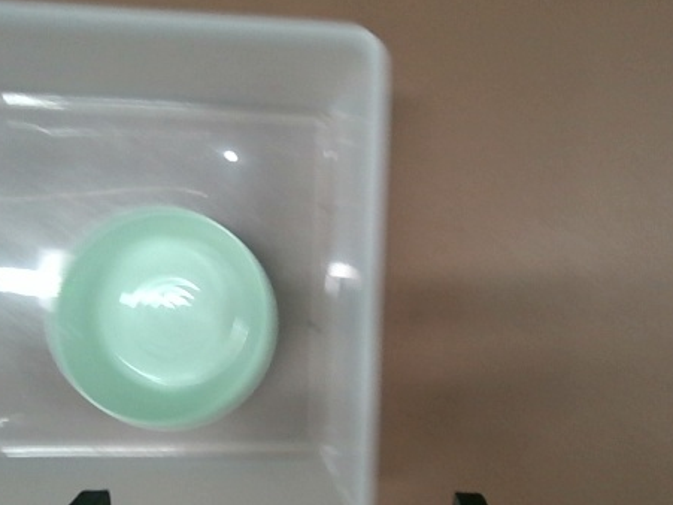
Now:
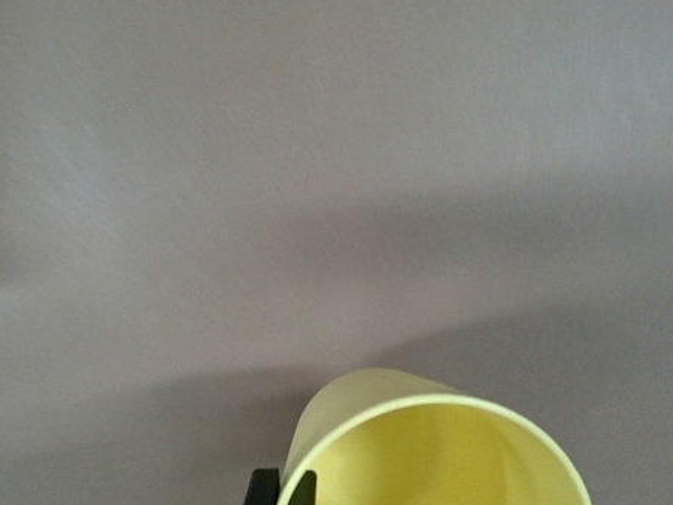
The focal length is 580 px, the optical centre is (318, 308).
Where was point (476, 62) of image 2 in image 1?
[672, 366]
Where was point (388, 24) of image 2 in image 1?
[626, 342]
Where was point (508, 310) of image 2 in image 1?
out of view
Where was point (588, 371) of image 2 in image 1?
out of view
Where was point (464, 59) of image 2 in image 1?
[665, 364]
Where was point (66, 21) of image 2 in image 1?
[453, 328]
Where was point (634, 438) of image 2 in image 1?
out of view
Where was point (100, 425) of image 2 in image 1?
out of view
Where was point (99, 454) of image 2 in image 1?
out of view
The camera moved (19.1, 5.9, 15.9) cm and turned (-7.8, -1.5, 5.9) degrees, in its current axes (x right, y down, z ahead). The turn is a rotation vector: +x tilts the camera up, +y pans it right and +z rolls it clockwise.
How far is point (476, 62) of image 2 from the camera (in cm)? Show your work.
Same point in image 1: (672, 366)
Lens distortion: small
With the camera's turn undone = (672, 366) rotated by (7.8, 1.5, -5.9) degrees = (693, 249)
Parallax in x = 693 - 476 = 217 px
Pixels from centre = 693 - 318 = 375 px
Depth = (focal length * move right - pixels from centre * move ahead) / parallax = (580 * 19.1 - 375 * 15.9) / 217 = (11078 - 5962.5) / 217 = 5115.5 / 217 = 23.6 cm
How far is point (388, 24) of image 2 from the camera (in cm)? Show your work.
Same point in image 1: (626, 342)
Lens distortion: small
With the camera's turn undone = (626, 342) rotated by (7.8, 1.5, -5.9) degrees = (645, 230)
Parallax in x = 645 - 388 = 257 px
Pixels from centre = 645 - 318 = 327 px
Depth = (focal length * move right - pixels from centre * move ahead) / parallax = (580 * 19.1 - 327 * 15.9) / 257 = (11078 - 5199.3) / 257 = 5878.7 / 257 = 22.9 cm
